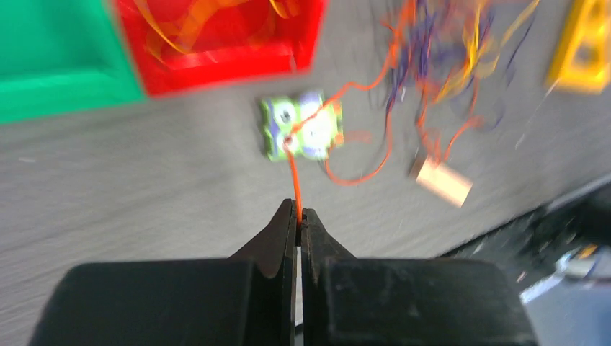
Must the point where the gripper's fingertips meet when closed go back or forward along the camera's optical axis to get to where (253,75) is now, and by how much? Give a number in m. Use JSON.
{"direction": "forward", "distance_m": 0.078}

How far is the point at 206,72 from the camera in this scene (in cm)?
20.6

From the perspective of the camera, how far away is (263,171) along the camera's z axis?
0.275 metres

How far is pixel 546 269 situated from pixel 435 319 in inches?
21.30

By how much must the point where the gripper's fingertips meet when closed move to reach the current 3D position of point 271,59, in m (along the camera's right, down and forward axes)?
(-0.021, -0.099, 0.071)

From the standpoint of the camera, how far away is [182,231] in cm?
25.8

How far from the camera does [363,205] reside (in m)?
0.317

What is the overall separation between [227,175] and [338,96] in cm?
12.4

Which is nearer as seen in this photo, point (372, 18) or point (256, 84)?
point (256, 84)

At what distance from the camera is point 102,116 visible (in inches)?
8.91

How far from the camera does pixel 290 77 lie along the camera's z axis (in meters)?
0.272

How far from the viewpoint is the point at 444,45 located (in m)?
0.325

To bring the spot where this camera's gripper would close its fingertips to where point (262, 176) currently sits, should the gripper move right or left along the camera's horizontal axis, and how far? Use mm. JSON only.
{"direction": "left", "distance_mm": 35}

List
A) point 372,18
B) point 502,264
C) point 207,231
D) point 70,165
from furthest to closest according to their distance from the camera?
1. point 502,264
2. point 372,18
3. point 207,231
4. point 70,165

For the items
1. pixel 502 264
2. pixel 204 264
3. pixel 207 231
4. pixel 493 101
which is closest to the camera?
pixel 204 264

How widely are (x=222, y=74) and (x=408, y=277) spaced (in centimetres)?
20.9

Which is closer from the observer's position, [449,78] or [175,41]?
[175,41]

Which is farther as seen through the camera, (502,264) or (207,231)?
(502,264)

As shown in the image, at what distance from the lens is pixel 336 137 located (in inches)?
10.82

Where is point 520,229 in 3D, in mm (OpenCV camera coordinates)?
(285, 74, 409)

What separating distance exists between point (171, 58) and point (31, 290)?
199 mm

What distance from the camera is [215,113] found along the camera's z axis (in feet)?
0.832

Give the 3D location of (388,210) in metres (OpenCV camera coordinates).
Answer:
(0.088, 0.038, 0.329)

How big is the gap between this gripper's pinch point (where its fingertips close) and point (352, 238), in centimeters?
18.3

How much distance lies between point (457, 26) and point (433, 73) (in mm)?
58

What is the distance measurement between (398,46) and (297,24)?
13.2cm

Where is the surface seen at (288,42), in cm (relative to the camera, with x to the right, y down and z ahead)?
(-1.2, -9.5, 22.4)
